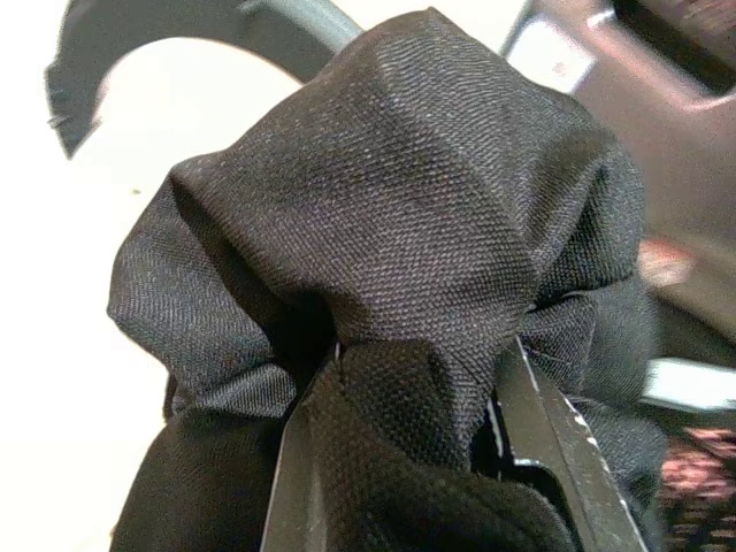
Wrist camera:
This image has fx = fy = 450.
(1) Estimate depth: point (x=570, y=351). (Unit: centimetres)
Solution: 11.3 cm
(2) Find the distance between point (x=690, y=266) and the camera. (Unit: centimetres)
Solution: 26.8 cm
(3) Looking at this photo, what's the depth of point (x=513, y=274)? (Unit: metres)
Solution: 0.094 m
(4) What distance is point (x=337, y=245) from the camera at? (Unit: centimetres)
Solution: 9.6 cm
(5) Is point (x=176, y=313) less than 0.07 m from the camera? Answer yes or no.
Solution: no
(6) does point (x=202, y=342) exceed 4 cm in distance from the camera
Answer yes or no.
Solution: yes
